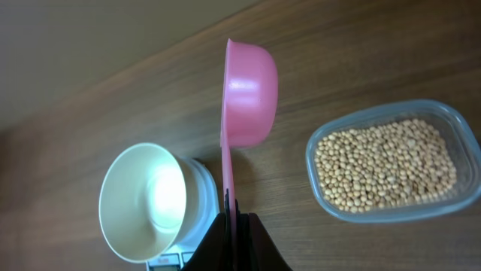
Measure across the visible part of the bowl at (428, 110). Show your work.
True size ≈ 12.3 cm
Edges: (385, 105), (403, 221)
Size in the image = √((403 - 385)² + (221 - 105)²) = 117 px
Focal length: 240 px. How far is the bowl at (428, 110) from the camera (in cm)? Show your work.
Depth = focal length × true size / size in the image = 240 × 12.3 / 117 = 25.2 cm
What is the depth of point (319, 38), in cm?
39.8
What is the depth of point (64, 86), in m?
0.626
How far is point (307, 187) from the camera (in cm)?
35.5
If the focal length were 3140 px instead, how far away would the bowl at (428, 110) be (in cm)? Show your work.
Depth = focal length × true size / size in the image = 3140 × 12.3 / 117 = 330.1 cm
